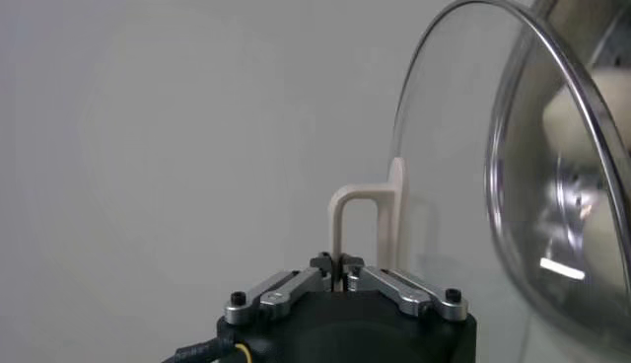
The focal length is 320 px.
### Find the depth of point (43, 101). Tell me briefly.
Somewhere near 0.537m.

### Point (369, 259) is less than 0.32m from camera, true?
Nope

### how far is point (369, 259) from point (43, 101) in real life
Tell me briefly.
Roughly 0.607m in a straight line.

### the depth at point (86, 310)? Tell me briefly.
0.581m from the camera.

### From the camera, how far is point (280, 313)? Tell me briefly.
Depth: 0.154m.

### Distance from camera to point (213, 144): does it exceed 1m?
Nope

